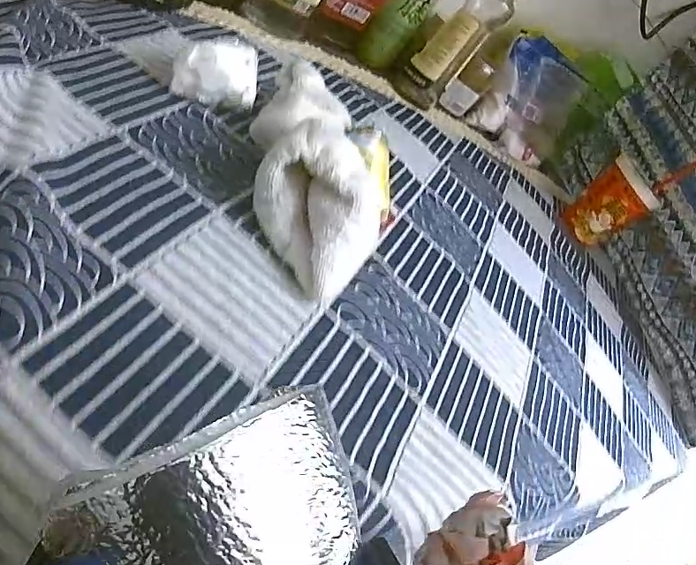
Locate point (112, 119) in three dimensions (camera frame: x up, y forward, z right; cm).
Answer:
(10.0, 28.5, -12.7)

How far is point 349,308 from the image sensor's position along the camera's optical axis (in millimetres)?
309

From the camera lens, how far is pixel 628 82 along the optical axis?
69.8cm

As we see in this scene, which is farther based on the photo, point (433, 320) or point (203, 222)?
point (433, 320)

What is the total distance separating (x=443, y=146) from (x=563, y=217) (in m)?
0.258

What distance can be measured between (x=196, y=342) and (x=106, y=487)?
153mm

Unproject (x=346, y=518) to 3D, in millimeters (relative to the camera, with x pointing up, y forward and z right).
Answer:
(-46, 101, 1)

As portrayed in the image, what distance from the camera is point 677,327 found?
0.685m

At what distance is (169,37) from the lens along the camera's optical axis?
1.261 feet

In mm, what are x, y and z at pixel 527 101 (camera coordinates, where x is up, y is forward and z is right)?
(247, 674, 246)

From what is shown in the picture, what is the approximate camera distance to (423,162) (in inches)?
19.83

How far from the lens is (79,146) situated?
0.257m

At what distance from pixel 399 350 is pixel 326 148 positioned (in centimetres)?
12.0

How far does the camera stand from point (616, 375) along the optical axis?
1.808 ft

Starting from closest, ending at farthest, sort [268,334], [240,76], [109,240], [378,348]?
[109,240] → [268,334] → [378,348] → [240,76]

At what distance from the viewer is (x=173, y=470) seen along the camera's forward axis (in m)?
0.081

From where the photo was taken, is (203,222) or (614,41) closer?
(203,222)

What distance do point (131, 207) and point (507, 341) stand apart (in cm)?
29.0

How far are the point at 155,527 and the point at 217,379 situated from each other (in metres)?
0.148

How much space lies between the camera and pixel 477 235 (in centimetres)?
48.5

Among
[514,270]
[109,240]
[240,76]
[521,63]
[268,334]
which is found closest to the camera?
[109,240]

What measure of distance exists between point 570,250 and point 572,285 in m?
0.079

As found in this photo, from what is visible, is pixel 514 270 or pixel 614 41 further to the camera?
pixel 614 41
